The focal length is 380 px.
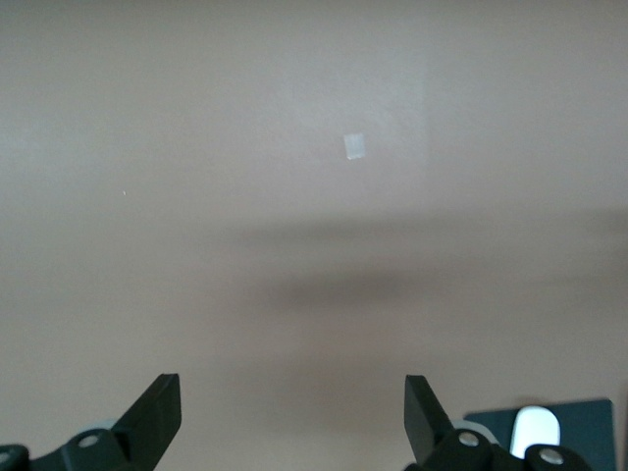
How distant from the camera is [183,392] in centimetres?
59.1

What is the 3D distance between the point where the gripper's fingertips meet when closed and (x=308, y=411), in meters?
0.46

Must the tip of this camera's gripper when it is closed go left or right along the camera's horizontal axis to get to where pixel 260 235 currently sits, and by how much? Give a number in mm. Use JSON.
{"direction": "left", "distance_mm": 68}

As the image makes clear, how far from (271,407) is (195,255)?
26.1 cm

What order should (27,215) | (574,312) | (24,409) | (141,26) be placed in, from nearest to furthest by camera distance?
(141,26) < (574,312) < (27,215) < (24,409)

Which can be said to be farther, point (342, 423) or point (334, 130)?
point (342, 423)

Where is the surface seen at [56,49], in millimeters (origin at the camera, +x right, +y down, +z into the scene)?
(-344, -251, 498)

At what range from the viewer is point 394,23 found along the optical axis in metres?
0.46

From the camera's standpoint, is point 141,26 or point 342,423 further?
point 342,423

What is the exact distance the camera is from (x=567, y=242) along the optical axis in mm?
496

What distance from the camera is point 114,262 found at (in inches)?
21.93

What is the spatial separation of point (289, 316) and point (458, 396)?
0.27 metres

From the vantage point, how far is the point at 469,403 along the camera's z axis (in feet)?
1.82

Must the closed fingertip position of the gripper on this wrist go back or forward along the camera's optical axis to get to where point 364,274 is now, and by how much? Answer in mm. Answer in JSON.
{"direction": "forward", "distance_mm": 364}

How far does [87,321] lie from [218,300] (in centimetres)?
21.4

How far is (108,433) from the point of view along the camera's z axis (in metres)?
0.11

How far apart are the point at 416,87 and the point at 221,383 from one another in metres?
0.50

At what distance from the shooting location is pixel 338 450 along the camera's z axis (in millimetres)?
589

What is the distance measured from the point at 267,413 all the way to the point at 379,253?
30.5 cm

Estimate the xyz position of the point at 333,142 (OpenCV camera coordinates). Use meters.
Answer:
(0.021, -0.126, 0.495)

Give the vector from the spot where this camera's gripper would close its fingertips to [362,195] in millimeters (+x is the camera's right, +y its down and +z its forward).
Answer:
(71, -121, 342)

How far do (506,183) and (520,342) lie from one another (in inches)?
8.83

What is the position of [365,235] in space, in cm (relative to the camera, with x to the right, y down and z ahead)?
(6.6, -0.5, 51.7)

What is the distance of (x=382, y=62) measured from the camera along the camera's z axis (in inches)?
18.43

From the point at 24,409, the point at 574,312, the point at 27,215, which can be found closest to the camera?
the point at 574,312

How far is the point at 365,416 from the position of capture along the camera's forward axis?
57.2 cm

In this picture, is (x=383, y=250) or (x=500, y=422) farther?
(x=500, y=422)
